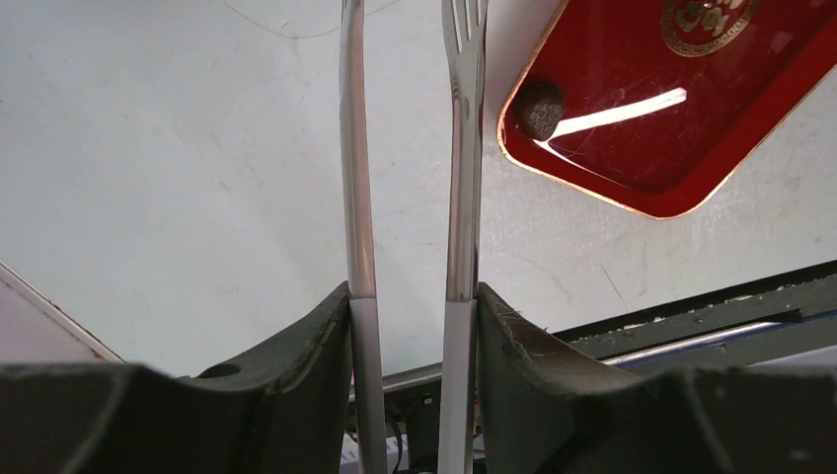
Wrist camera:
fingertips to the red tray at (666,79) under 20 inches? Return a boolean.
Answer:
true
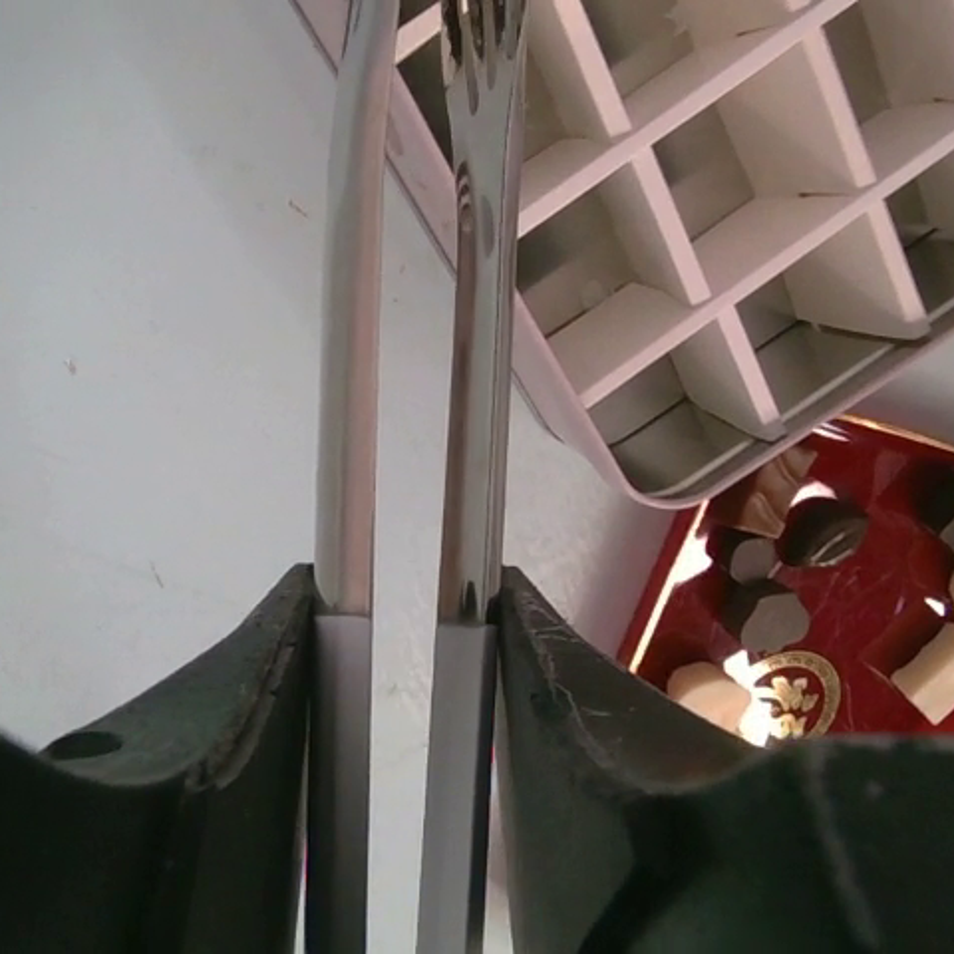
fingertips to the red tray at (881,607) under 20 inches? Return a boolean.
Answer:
true
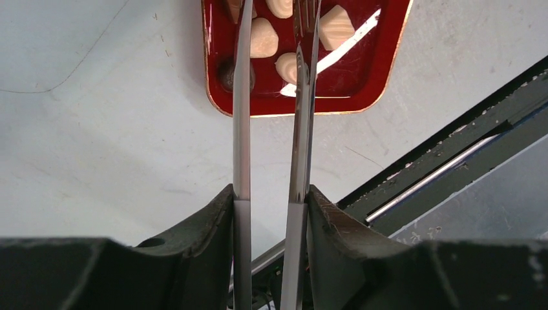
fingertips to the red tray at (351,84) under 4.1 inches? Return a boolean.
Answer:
false
